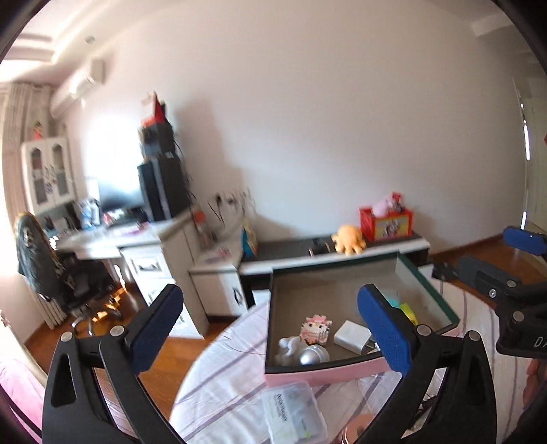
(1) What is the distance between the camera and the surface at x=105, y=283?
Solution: 48.7in.
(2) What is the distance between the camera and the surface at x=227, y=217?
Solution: 55.6in.
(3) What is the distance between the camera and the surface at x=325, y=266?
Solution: 16.3in.
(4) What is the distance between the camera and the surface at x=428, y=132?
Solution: 44.9in.
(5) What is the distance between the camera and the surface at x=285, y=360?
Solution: 8.7in.
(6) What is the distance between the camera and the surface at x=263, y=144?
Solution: 50.2in.
